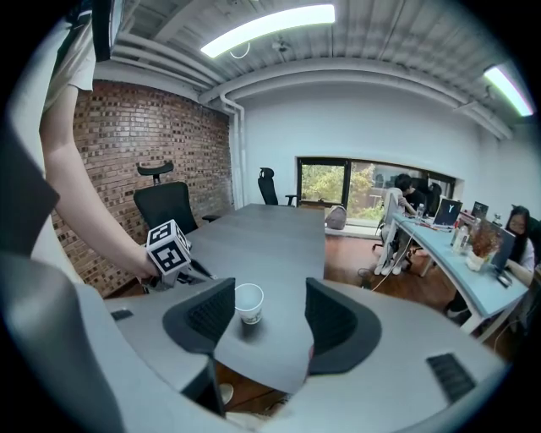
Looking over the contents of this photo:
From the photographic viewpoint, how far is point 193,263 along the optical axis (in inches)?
11.59

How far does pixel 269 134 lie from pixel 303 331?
2.388 meters

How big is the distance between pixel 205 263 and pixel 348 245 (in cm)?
194.8

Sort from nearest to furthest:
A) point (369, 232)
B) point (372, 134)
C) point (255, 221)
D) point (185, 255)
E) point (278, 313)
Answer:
point (185, 255) → point (278, 313) → point (255, 221) → point (372, 134) → point (369, 232)

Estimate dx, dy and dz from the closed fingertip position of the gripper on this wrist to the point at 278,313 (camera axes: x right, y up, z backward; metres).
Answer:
(0.025, -0.201, -0.181)

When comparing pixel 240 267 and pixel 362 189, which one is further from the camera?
pixel 362 189

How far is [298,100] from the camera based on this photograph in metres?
1.594

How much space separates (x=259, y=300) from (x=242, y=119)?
7.805ft

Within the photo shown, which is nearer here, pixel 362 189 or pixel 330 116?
pixel 330 116

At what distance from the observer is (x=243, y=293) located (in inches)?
11.08

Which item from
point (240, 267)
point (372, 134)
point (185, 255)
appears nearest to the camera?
point (185, 255)

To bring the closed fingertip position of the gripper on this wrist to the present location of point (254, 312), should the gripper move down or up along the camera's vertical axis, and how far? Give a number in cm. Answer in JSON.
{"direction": "down", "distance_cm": 14.8}

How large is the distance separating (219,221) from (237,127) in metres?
1.848

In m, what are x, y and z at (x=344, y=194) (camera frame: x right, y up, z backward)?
(1.264, 0.393, -2.028)

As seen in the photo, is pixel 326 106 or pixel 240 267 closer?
pixel 240 267

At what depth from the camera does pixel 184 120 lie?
130.6 cm

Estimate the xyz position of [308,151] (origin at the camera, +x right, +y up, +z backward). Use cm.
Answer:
(59.3, 103.4, -186.2)

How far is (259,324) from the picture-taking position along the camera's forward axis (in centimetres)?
25.9

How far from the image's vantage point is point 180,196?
3.329 ft

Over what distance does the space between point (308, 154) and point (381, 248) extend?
1872 mm

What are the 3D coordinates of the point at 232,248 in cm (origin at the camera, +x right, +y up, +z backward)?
(-18.8, -15.0, -58.1)

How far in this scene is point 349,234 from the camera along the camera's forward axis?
1992 mm

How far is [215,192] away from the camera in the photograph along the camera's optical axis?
2076 mm

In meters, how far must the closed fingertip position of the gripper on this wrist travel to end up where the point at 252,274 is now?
0.361

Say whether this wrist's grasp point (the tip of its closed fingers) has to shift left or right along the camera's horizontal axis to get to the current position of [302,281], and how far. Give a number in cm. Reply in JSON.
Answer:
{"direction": "right", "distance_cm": 10.8}

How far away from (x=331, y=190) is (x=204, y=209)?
2.191 meters

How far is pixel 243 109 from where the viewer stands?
1690 millimetres
